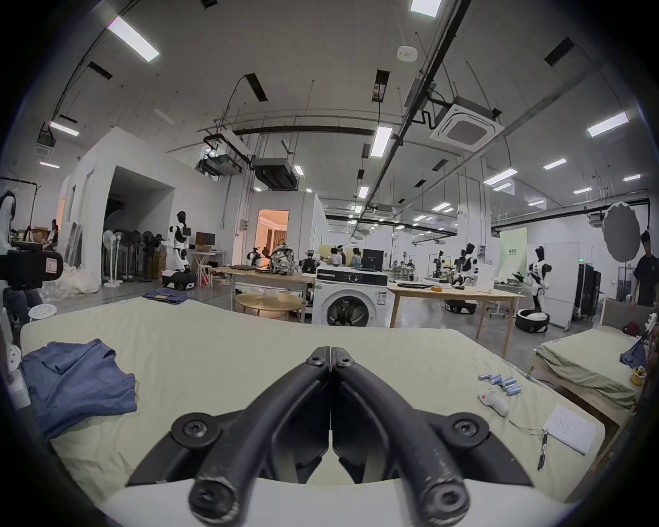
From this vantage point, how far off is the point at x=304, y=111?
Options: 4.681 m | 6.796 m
4.681 m
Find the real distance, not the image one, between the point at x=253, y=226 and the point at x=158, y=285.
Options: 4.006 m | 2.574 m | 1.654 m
4.006 m
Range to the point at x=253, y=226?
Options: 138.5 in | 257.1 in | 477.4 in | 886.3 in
257.1 in
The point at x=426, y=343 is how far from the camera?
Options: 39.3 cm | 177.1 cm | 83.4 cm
83.4 cm
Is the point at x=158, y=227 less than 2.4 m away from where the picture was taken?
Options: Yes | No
No
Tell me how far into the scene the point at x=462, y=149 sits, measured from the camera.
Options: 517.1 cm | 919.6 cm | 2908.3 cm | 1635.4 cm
517.1 cm
